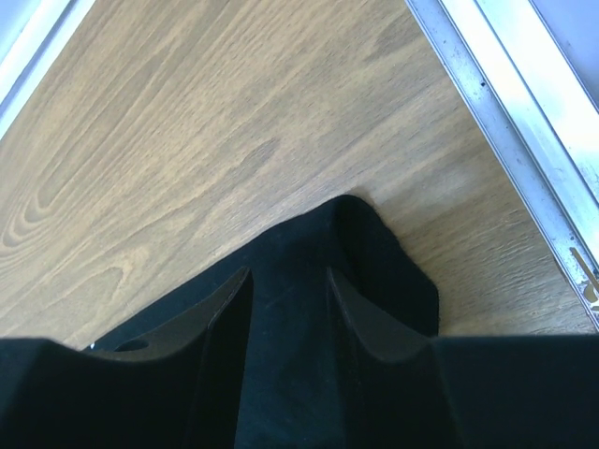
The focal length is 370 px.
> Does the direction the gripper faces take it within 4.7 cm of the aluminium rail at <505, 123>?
no
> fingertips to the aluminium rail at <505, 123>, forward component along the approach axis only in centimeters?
Approximately 4.4 cm.
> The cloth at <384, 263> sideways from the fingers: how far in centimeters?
About 3.8 cm right.
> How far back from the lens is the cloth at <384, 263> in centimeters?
Close to 14.5 cm.
